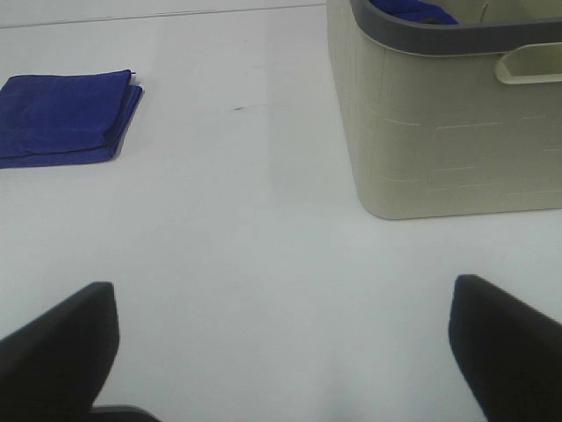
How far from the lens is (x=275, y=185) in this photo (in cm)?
46.7

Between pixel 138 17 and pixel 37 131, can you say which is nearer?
pixel 37 131

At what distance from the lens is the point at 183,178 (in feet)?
1.587

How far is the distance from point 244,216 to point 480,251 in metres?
0.224

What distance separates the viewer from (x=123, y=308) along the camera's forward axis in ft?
1.283

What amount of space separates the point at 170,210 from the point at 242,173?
86 mm

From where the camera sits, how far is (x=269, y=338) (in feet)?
1.192

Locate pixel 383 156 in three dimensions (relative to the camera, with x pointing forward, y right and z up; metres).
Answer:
(0.354, 0.082, 0.032)

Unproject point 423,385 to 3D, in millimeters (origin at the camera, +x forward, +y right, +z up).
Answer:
(332, 107, -142)

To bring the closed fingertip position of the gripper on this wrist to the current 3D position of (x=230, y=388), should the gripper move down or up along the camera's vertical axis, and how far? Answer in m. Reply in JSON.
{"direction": "down", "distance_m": 0.117}

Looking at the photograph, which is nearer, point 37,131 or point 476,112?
point 476,112

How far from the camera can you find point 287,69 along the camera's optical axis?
59.4 centimetres

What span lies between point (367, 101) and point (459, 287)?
9.18 inches

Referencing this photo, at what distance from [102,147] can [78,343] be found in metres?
0.448

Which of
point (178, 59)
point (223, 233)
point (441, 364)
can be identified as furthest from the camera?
point (178, 59)

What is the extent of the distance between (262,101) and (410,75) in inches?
11.80

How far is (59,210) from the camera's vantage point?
468mm

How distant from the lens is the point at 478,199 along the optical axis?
0.398m

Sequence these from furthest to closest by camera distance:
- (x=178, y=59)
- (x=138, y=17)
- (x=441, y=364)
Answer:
(x=138, y=17) → (x=178, y=59) → (x=441, y=364)

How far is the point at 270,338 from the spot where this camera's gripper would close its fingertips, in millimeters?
258

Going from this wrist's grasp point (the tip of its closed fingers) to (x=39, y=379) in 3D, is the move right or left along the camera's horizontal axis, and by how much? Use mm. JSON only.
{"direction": "left", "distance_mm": 46}

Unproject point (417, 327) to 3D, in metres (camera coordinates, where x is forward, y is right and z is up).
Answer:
(0.360, 0.111, -0.107)

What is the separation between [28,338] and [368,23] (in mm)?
247

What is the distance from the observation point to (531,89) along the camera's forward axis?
0.288 metres

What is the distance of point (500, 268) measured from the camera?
0.387m

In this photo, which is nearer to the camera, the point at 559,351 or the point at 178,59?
the point at 559,351

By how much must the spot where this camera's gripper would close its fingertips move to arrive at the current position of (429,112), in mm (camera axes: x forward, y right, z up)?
(185, 102, 89)
